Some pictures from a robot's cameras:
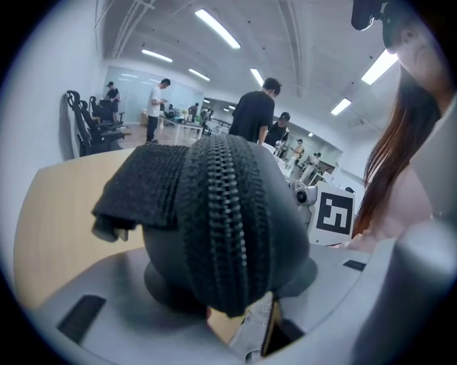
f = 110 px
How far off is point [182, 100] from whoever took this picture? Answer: 4.29 m.
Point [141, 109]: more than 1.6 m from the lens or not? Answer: Yes.
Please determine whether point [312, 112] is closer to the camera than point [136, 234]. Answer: No.
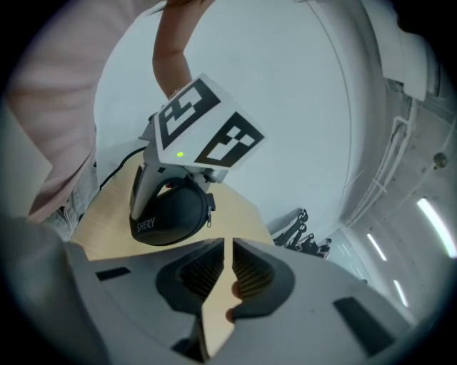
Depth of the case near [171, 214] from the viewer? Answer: 0.12 m.
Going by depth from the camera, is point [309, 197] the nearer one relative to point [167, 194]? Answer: No.
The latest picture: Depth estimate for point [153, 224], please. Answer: 0.12 m.
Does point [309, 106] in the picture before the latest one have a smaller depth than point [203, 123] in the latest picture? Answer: No.
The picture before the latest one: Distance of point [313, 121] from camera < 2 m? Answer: No.
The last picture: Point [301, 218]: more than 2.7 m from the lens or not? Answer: No.
